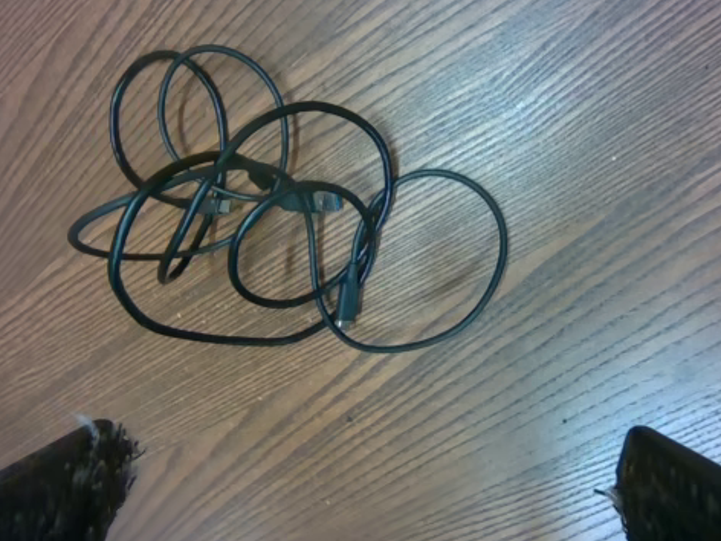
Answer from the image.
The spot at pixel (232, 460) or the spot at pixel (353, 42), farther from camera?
spot at pixel (232, 460)
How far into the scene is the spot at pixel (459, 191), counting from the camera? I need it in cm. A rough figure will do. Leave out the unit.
27
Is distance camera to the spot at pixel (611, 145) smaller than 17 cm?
No
